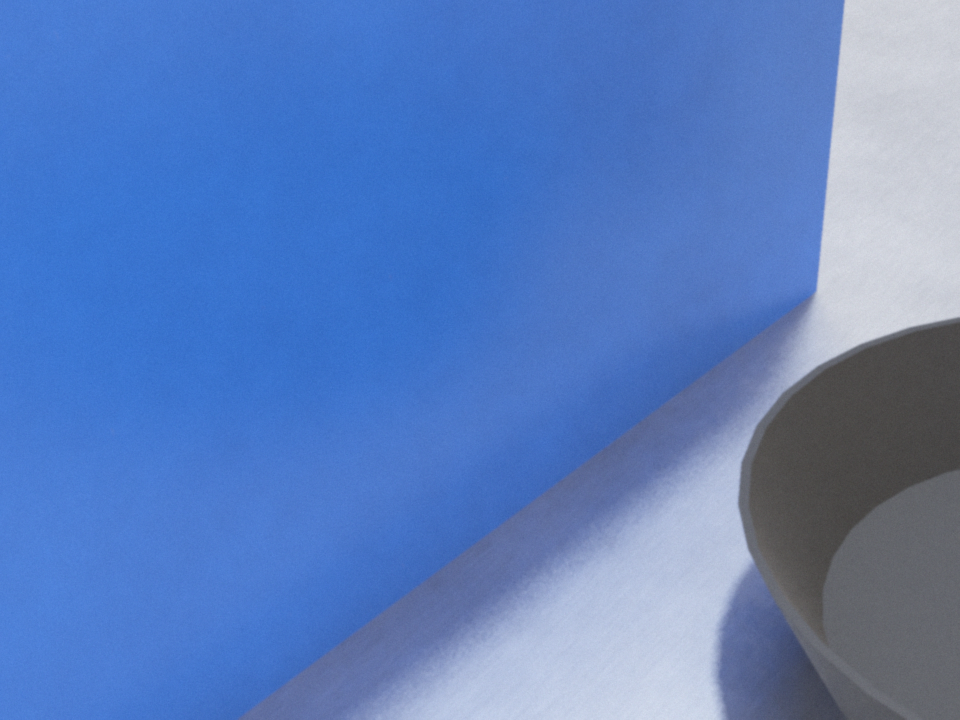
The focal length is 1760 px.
Depth reading at the spot at (858,334)?
Answer: approx. 0.662 m
How far does the camera sit from the spot at (639,146)?
Answer: approx. 0.553 m
Say the depth of the spot at (838,185).
Answer: approx. 0.775 m
